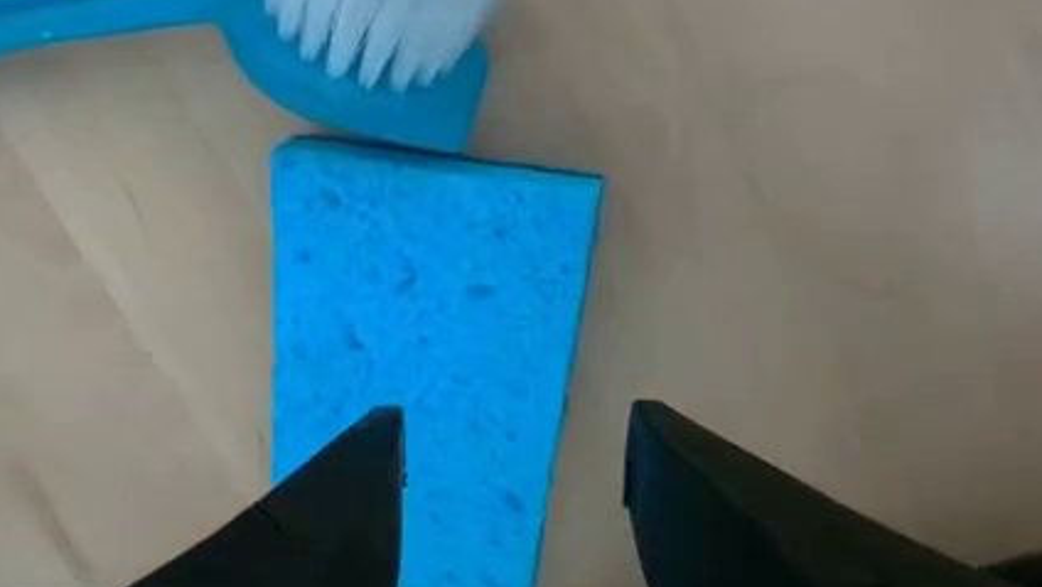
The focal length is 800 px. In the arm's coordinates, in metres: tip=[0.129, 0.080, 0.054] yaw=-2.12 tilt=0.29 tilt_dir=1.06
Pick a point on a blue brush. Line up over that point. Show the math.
Blue brush: pixel (84, 11)
Spot straight below the gripper: (559, 312)
Gap right in the image ≈ -0.090 m
Gap up in the image ≈ 0.053 m
Image right, in the arm's axes = (cos(yaw), sin(yaw)) = (cos(-2.12), sin(-2.12)) = (-0.522, -0.853)
Image up, in the arm's axes = (-sin(yaw), cos(yaw)) = (0.853, -0.522)
Move = gap right * image right + gap up * image up = -0.090 * (-0.522, -0.853) + 0.053 * (0.853, -0.522) = (0.092, 0.049) m
Target = tip + move = (0.129, 0.080) + (0.092, 0.049) = (0.221, 0.129) m
Length of the move = sqrt(0.092^2 + 0.049^2) = 0.104 m
Lined up already (within 0.02 m)? 0.104 >= 0.02, so no
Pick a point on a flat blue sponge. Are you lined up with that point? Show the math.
Flat blue sponge: pixel (423, 354)
Spot straight below the gripper: (559, 312)
Gap right in the image ≈ -0.026 m
Gap up in the image ≈ -0.013 m
Image right, in the arm's axes = (cos(yaw), sin(yaw)) = (cos(-2.12), sin(-2.12)) = (-0.522, -0.853)
Image up, in the arm's axes = (-sin(yaw), cos(yaw)) = (0.853, -0.522)
Move = gap right * image right + gap up * image up = -0.026 * (-0.522, -0.853) + (-0.013) * (0.853, -0.522) = (0.002, 0.029) m
Target = tip + move = (0.129, 0.080) + (0.002, 0.029) = (0.131, 0.109) m
Length of the move = sqrt(0.002^2 + 0.029^2) = 0.029 m
Lined up (within 0.02 m)? 0.029 >= 0.02, so no
